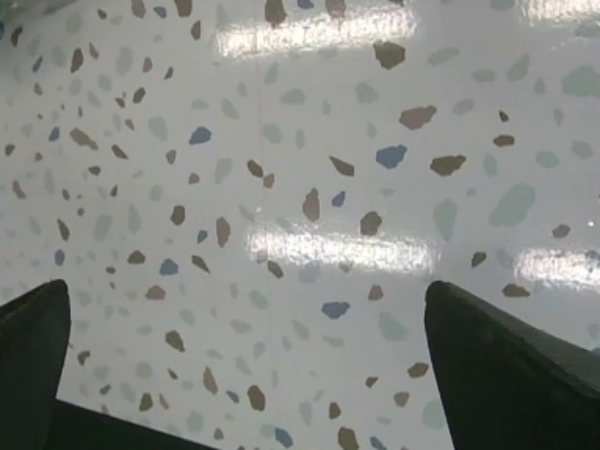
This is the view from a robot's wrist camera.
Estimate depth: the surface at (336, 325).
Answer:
39.2 centimetres.
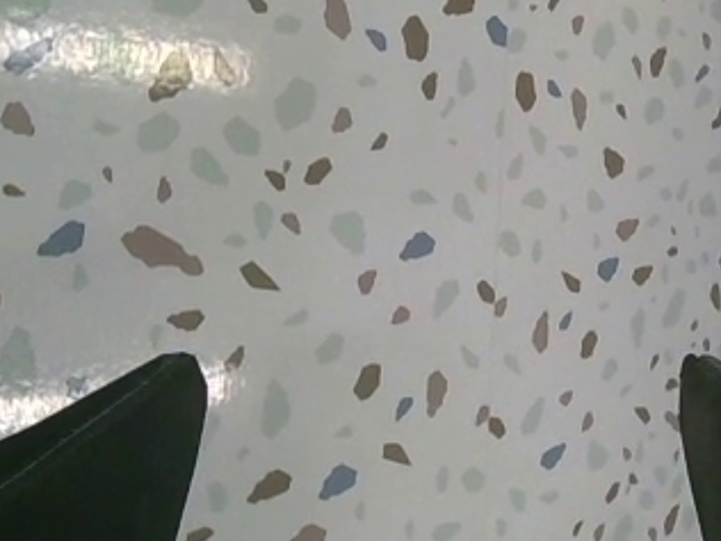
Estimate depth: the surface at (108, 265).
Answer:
30.7 centimetres.
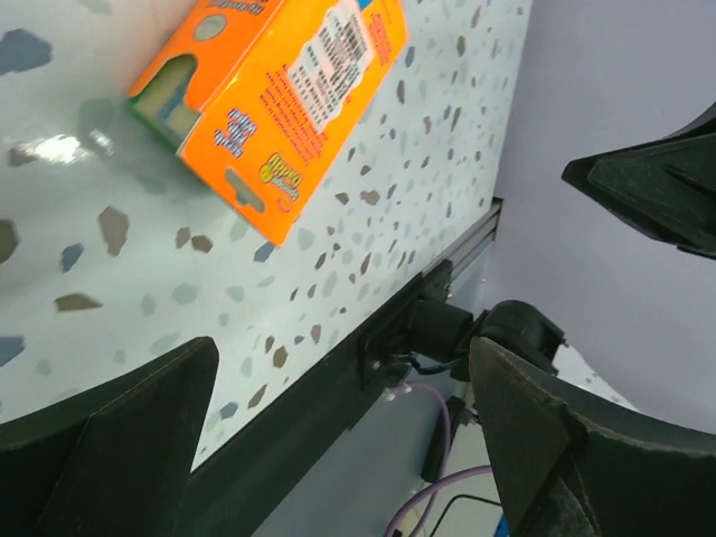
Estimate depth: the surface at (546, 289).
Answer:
70.4 centimetres.
